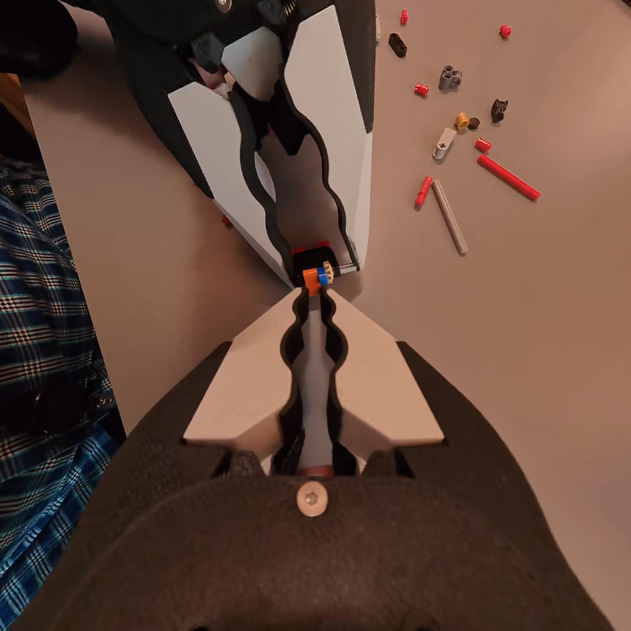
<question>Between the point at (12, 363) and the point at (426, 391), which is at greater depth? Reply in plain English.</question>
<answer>The point at (12, 363), it's more distant.</answer>
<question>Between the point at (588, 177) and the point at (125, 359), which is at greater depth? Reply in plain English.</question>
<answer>The point at (588, 177), it's more distant.</answer>
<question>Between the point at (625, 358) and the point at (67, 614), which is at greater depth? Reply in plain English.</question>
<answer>The point at (625, 358), it's more distant.</answer>
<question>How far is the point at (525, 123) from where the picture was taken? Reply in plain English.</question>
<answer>Around 0.196 m.</answer>
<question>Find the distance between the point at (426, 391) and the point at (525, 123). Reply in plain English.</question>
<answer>Best guess: 0.238 m.</answer>
